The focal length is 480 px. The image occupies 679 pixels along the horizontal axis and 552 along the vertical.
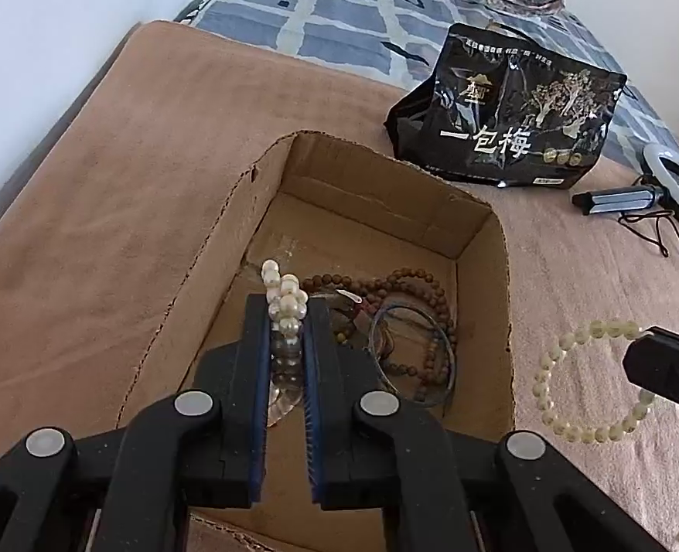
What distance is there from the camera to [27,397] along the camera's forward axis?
21.6cm

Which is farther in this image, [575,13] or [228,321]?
[575,13]

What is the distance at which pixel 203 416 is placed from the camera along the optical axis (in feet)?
0.262

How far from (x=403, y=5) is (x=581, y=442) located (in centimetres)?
79.5

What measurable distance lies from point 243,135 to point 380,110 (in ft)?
0.536

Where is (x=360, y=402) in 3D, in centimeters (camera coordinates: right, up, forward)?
(0.4, -2.3, 8.5)

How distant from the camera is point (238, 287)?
0.992 ft

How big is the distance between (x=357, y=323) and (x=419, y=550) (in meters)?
0.236

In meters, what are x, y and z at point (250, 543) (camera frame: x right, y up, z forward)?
(-0.029, -0.102, 0.157)

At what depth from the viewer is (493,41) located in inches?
14.01

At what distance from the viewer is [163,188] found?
13.28 inches

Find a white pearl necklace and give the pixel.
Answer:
[284, 301]

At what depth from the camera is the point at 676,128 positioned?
5.583 ft

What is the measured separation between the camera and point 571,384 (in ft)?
1.110

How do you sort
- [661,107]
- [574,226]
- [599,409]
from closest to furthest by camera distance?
[599,409], [574,226], [661,107]

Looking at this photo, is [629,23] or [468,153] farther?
[629,23]

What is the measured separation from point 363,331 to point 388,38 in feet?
1.776

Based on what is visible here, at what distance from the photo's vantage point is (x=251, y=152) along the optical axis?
0.390 m
